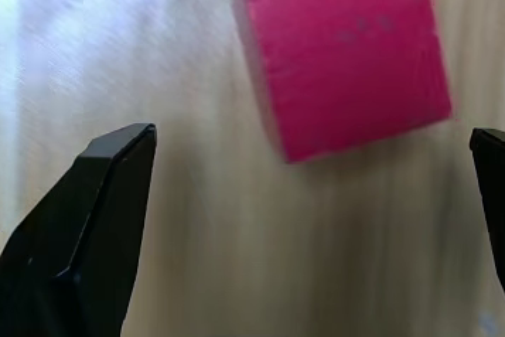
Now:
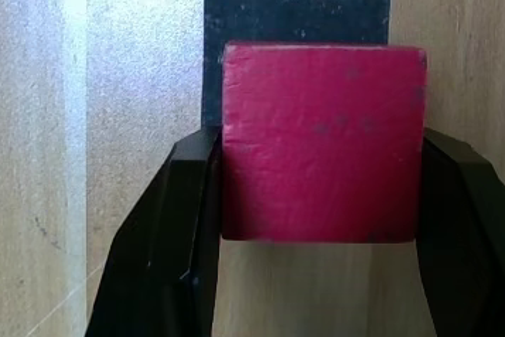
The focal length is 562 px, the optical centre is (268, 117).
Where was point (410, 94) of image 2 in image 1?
moved
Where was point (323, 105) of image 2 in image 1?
moved
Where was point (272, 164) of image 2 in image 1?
moved
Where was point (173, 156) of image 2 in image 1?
on the gripper
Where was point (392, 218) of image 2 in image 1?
moved
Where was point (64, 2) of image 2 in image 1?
out of view
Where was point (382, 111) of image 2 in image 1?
moved
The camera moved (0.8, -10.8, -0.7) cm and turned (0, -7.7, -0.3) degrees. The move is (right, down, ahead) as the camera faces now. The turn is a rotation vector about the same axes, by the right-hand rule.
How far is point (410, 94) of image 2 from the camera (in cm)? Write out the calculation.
In image 1: it moved, so can't triangulate
Depth ≈ 10.8 cm
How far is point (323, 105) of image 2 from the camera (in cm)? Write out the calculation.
In image 1: it moved, so can't triangulate
Depth ≈ 10.8 cm
